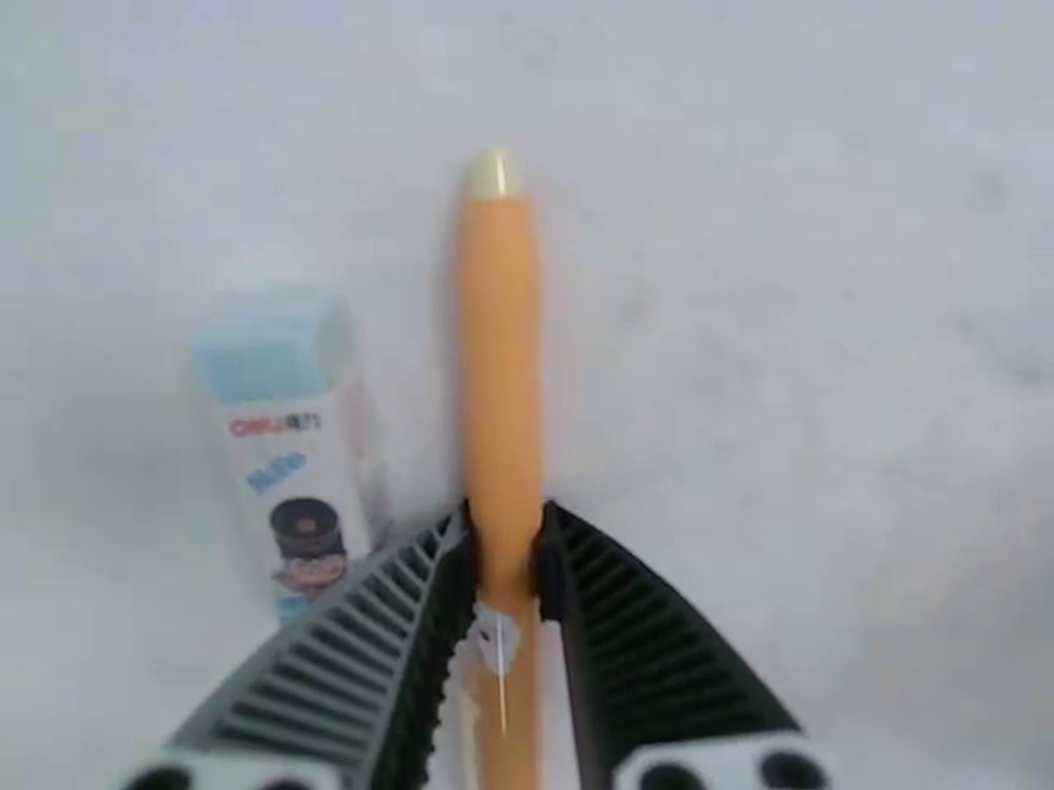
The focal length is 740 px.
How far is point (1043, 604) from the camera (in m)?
0.139
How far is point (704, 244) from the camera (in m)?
0.116
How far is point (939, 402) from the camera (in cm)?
12.6
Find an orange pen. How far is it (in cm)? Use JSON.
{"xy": [499, 272], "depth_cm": 11.3}
